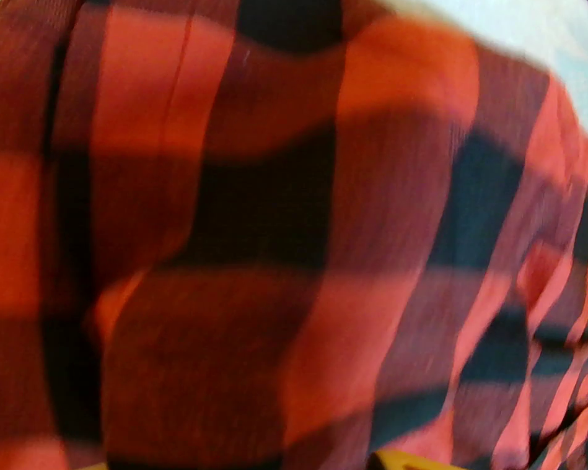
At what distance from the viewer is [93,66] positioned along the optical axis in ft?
0.303

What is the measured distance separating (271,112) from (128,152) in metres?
0.039

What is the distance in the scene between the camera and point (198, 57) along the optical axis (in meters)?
0.107

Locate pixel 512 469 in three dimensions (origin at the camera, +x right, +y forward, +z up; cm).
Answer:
(12.4, 17.3, -12.5)

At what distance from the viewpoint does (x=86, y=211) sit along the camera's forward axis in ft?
0.311

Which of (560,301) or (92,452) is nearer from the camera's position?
(92,452)

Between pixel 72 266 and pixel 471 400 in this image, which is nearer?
pixel 72 266

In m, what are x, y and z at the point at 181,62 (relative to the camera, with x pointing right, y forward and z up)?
(-0.030, 0.105, 0.048)

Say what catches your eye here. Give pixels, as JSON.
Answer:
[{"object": "shirt", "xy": [232, 204]}]

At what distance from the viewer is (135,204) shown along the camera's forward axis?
101mm

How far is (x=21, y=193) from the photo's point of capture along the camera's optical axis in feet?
0.281

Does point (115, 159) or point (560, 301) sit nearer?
point (115, 159)

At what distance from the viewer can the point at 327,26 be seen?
12.8 centimetres

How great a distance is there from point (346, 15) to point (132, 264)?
0.109 metres

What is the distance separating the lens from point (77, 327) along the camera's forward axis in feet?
0.308

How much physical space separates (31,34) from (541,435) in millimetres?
312

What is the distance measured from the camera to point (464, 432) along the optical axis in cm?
15.8

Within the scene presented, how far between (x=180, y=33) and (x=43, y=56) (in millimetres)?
40
